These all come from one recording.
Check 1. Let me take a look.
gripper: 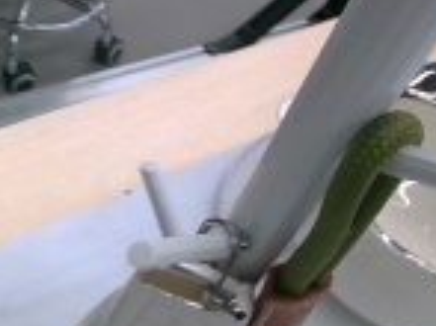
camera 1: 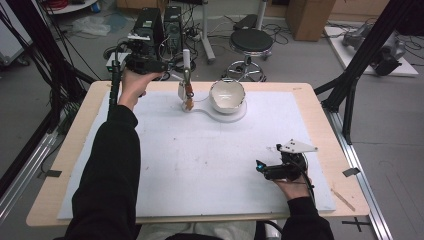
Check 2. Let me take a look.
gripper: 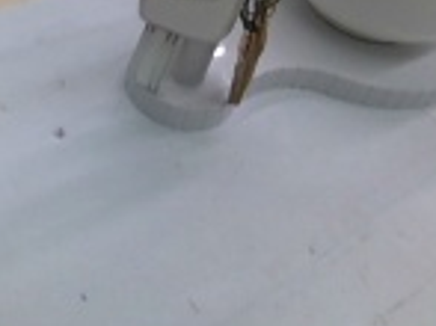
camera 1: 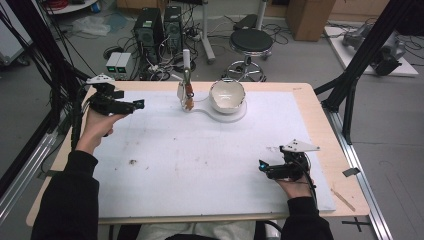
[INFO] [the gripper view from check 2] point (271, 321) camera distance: 28 cm.
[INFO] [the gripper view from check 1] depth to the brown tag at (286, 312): 20 cm.
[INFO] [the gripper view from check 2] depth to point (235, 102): 33 cm.
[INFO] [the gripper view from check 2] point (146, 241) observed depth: 28 cm.
